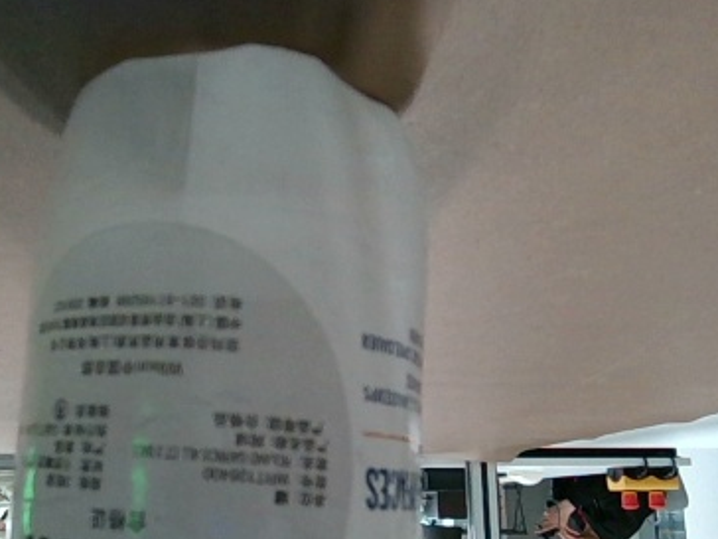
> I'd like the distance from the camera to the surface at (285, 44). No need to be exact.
About 5 inches.
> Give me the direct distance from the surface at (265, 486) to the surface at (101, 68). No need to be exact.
My estimate is 3 inches.
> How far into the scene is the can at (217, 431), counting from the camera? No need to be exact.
Around 4 inches.
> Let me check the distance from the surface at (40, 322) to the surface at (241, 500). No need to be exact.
Around 2 inches.
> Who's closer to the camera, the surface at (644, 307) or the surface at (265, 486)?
The surface at (265, 486).
